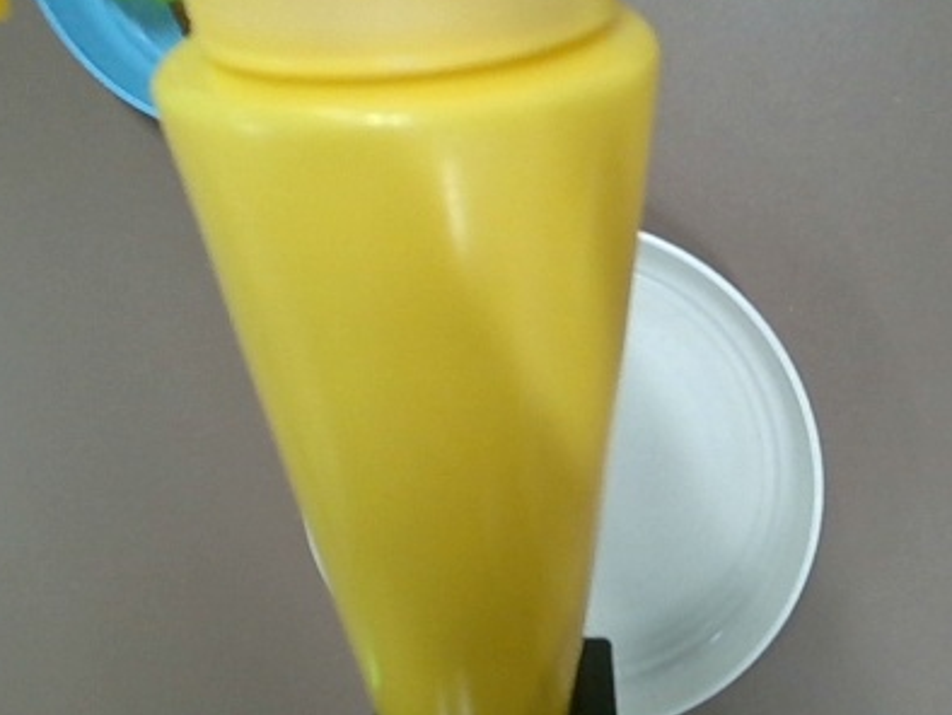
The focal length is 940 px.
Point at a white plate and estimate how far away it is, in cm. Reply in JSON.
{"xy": [716, 481], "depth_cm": 35.2}
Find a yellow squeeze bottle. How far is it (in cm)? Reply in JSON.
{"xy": [404, 97], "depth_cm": 6.9}
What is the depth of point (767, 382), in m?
0.34
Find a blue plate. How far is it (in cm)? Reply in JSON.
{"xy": [119, 37], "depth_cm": 34.7}
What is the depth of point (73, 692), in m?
0.41
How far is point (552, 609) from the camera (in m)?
0.10
